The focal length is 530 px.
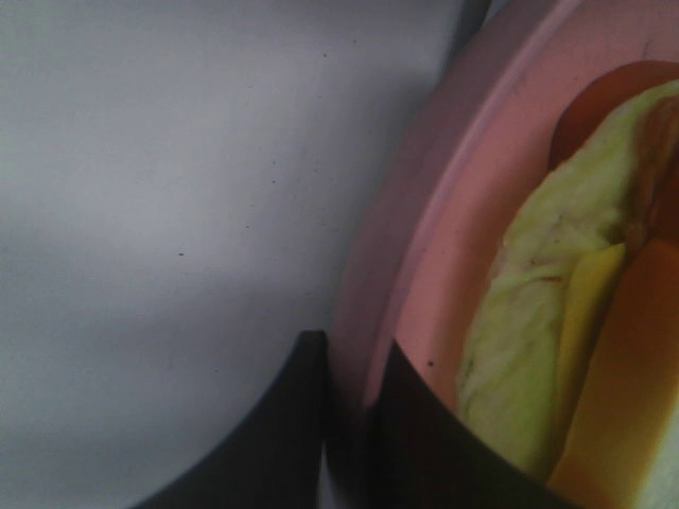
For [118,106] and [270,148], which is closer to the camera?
[118,106]

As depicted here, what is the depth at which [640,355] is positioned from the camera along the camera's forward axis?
110 millimetres

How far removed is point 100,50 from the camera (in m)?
0.170

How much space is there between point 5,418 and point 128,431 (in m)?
0.042

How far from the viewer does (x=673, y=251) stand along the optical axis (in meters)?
0.111

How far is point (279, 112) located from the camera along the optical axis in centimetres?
20.8

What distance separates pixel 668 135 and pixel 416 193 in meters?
0.070

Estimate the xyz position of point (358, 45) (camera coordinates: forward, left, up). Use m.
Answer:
(0.220, -0.008, 0.078)

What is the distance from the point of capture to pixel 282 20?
201mm

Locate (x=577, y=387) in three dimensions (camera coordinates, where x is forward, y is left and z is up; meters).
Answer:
(0.120, -0.054, -0.035)

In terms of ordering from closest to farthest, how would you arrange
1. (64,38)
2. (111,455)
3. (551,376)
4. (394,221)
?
(394,221) < (551,376) < (64,38) < (111,455)

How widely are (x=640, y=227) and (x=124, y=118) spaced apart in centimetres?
15.5

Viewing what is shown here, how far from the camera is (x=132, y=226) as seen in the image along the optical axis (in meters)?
0.187

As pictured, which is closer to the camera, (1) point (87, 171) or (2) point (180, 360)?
(1) point (87, 171)

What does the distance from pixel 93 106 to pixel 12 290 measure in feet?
0.211

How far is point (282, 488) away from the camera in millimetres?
64

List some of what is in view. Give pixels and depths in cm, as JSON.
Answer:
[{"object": "salmon-pink plate", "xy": [424, 277], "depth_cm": 12.6}]

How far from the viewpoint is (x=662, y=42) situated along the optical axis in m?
0.132
